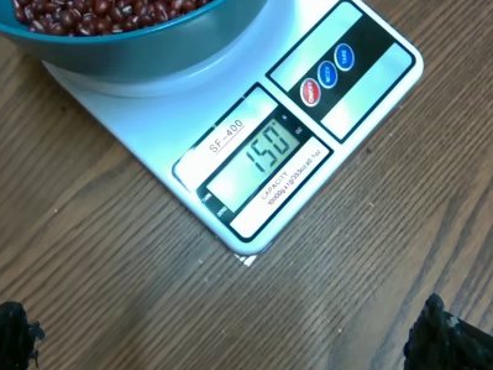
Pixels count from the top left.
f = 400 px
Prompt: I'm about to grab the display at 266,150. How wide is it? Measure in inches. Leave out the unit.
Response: 0.8

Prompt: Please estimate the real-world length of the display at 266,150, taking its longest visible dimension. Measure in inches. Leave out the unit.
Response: 2.0

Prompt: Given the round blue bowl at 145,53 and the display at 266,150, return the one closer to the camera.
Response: round blue bowl

